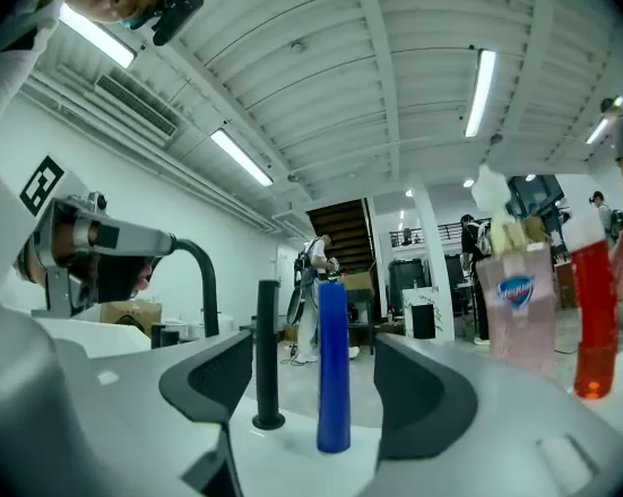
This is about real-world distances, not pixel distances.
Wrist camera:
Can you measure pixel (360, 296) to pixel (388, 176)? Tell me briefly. Somewhere around 7.3 ft.
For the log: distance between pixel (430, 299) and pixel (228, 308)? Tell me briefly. Looks like 10.7 ft.
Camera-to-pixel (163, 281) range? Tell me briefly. Approximately 6.5 ft.
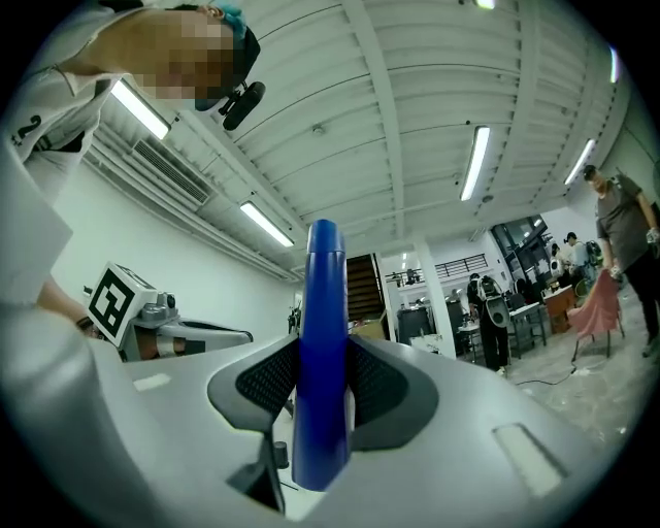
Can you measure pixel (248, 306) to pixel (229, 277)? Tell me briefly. Somewhere around 2.4 ft.
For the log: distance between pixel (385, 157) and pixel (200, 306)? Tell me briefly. Looks like 11.4 ft.
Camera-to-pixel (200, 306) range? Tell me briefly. Approximately 6.8 ft.
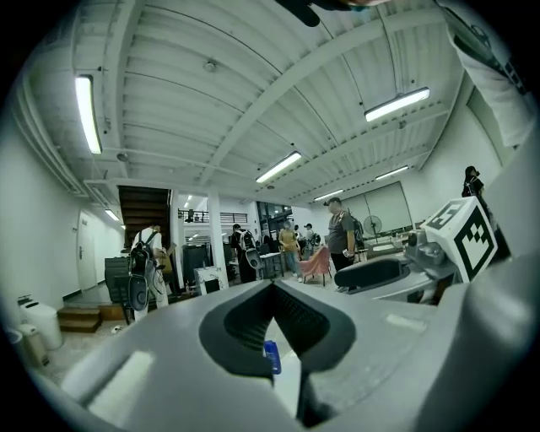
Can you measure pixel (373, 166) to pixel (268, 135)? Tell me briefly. Somewhere around 11.3 ft.
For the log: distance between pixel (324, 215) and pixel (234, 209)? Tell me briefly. Looks like 11.7 ft.
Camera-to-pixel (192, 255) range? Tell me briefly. Approximately 8.1 ft.
